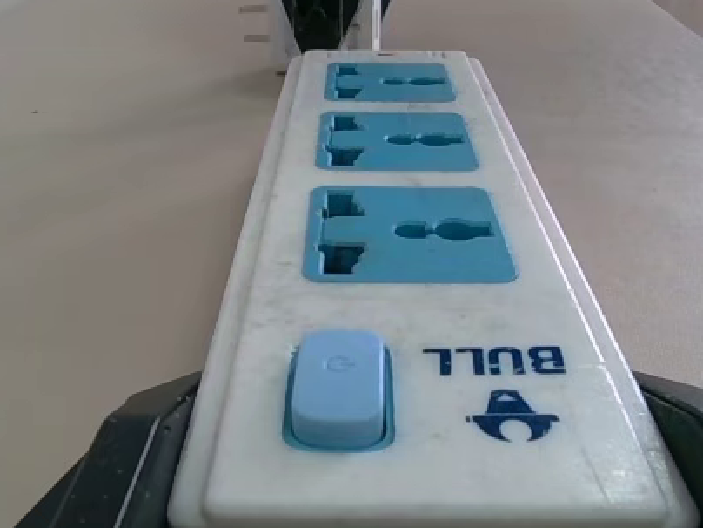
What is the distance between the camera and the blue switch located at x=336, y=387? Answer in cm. 8.2 centimetres
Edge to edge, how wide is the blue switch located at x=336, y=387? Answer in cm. 1.3 centimetres
